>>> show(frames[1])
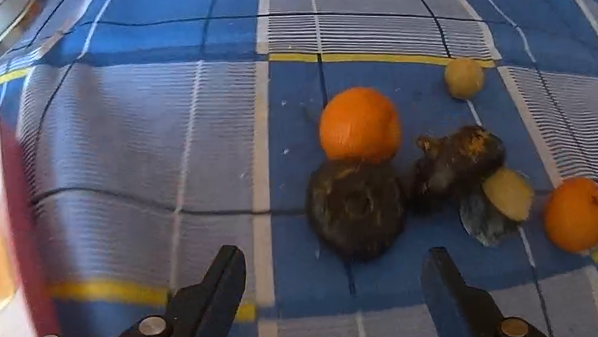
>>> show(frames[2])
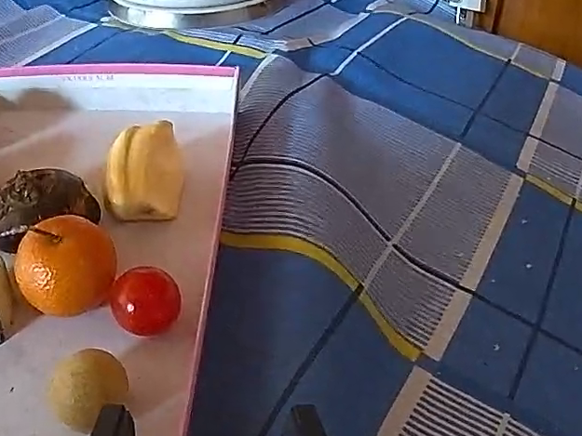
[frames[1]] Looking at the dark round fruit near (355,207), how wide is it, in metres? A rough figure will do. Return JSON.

{"answer_m": 0.04}

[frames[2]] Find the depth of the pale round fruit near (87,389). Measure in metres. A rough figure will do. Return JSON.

{"answer_m": 0.18}

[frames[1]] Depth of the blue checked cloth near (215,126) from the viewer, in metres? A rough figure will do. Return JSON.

{"answer_m": 0.20}

